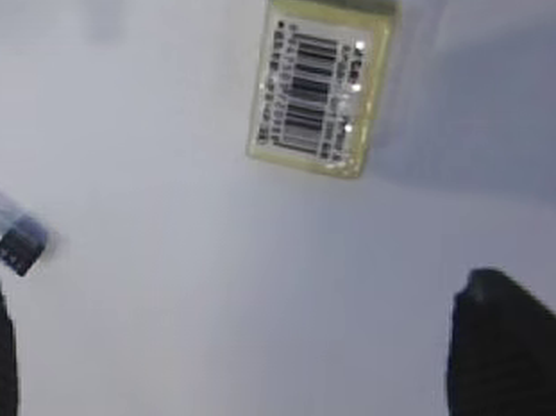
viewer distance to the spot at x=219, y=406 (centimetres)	21.1
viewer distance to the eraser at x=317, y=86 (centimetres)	15.3
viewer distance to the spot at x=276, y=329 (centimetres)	19.6
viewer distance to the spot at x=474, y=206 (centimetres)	17.2
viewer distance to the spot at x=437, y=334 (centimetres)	18.8
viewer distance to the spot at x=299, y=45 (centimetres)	15.0
